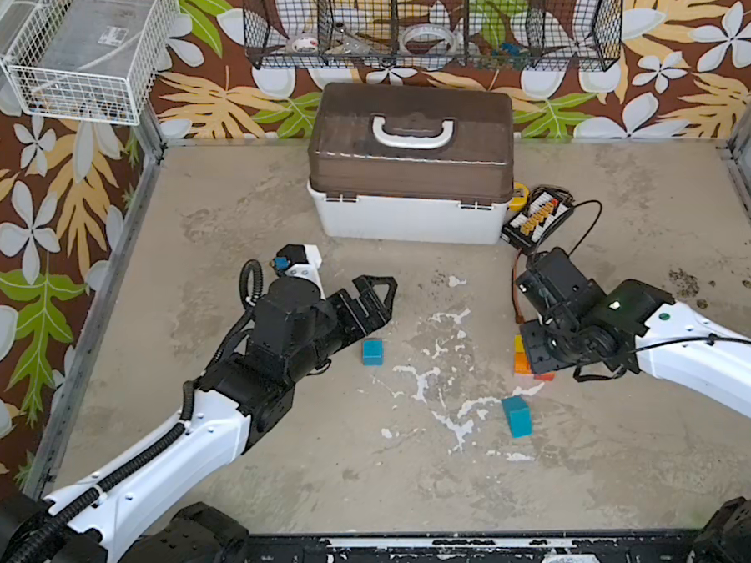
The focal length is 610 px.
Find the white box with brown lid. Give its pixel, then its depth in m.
(385, 162), 0.908 m
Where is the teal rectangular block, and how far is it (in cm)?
(518, 414), 88.3 cm
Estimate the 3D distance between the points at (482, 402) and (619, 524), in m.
0.23
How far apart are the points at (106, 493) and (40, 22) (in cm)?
66.0
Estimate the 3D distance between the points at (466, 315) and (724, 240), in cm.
49.4
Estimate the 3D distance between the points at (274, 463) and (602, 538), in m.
0.45
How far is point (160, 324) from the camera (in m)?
0.98
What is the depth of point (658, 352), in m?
0.56
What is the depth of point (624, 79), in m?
1.16
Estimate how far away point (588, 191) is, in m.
1.16
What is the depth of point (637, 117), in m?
1.23
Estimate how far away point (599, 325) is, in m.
0.60
